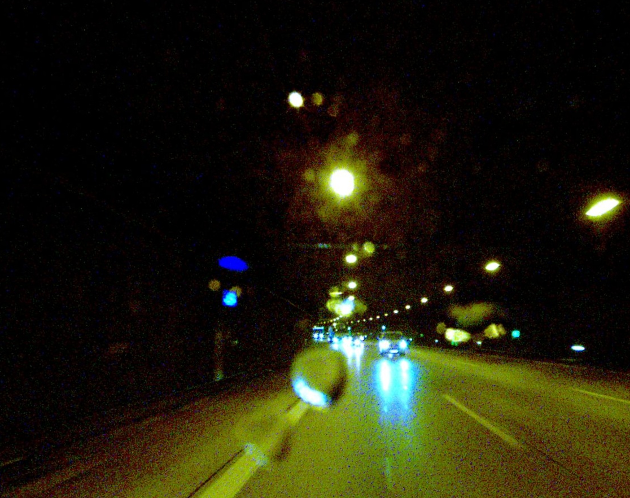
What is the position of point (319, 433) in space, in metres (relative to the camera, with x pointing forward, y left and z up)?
(8.70, -0.06, -3.21)

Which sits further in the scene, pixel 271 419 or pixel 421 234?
pixel 421 234

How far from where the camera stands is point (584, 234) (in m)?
16.5

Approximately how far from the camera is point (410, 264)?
24613 millimetres

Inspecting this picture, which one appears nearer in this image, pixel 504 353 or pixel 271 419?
pixel 271 419

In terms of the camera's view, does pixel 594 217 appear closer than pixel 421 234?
Yes

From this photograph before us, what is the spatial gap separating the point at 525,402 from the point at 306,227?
8.64 meters

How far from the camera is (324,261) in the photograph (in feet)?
78.9

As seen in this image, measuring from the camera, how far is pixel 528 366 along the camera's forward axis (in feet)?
73.3

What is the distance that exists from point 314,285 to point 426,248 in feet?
57.2

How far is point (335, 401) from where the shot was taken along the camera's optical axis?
42.5 feet

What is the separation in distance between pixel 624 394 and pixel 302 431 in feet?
27.6

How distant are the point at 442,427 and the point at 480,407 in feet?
8.22

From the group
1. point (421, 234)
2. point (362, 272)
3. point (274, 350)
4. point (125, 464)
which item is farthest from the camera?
point (274, 350)

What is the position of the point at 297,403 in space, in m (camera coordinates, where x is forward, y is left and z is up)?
(12.89, 0.46, -3.94)

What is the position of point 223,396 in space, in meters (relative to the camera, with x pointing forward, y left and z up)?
(15.06, 2.71, -4.33)

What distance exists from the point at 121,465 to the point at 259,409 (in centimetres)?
532

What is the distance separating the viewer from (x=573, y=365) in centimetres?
2236

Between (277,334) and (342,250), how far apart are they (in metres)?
12.0

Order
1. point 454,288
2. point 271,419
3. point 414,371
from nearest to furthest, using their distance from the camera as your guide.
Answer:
1. point 271,419
2. point 414,371
3. point 454,288

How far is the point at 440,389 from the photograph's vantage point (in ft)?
48.3

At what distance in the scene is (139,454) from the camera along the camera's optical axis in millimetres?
7774

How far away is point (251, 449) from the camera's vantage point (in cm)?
765
